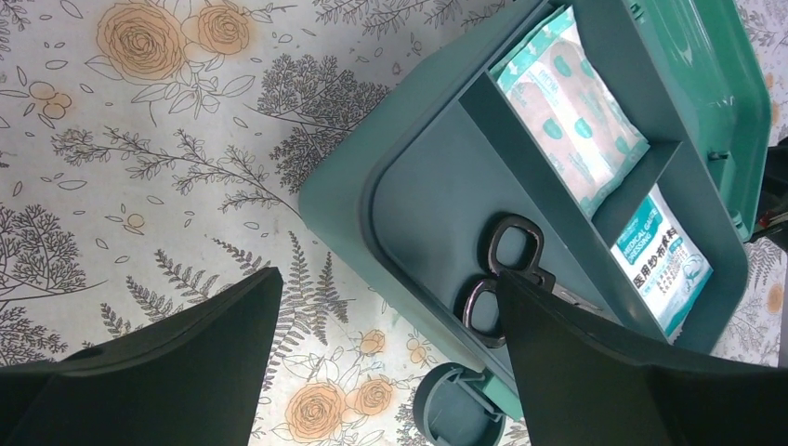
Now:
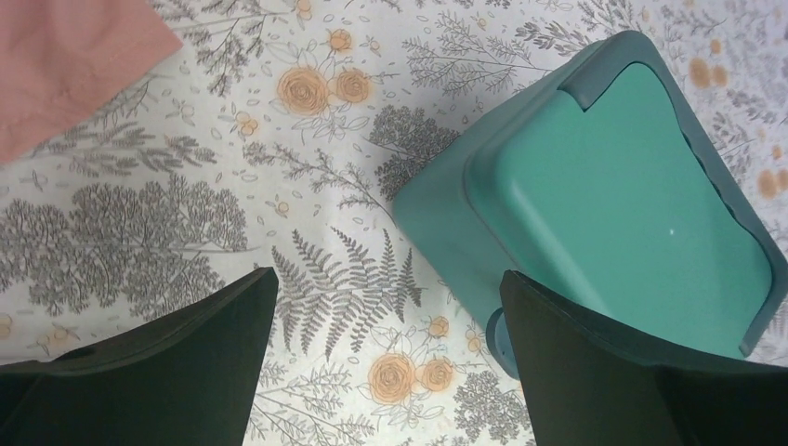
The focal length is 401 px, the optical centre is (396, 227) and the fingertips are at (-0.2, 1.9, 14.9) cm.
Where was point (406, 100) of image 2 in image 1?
[309, 46]
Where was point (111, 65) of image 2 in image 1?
out of view
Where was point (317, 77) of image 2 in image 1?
[163, 17]
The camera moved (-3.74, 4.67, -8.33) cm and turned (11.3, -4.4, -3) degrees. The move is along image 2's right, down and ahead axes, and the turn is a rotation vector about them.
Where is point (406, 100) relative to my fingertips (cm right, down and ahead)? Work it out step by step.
Match in image 1: (309, 46)
Lens distortion: small
With the camera's turn undone = (309, 46) rotated by (-11.3, 4.4, 3) degrees = (352, 133)
Shift in x = 352 − 406 = -54 px
Pixels from centre = 352 − 396 = -44 px
Depth = (focal length × move right − pixels from centre × move ahead) ÷ shift = (401 × (-3.74) − (-44) × (-8.33)) ÷ (-54) = (-1499.74 − 366.52) ÷ (-54) = -1866.26 ÷ (-54) = 34.6 cm
Right of the camera = (x − centre x) × depth ÷ focal length = (406 − 396) × 34.6 ÷ 401 = 0.9 cm
Down from the camera = (y − centre y) × depth ÷ focal length = (100 − 227) × 34.6 ÷ 401 = -11.0 cm
From the fingertips = (right, down, depth) − fingertips = (0.9, -11.0, 34.6) − (-0.2, 1.9, 14.9) = (1.1, -12.9, 19.7) cm
Would the fingertips close on that exact spot? no
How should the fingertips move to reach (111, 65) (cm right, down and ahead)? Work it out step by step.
Match in image 1: out of view, so can't triangulate
Depth ≈ 25.4 cm
Right of the camera ≈ -18.3 cm
Down from the camera ≈ -10.4 cm
From the fingertips = (right, down, depth) − fingertips = (-18.3, -10.4, 25.4) − (-0.2, 1.9, 14.9) = (-18.1, -12.3, 10.5) cm
Would the fingertips close on that exact spot? no
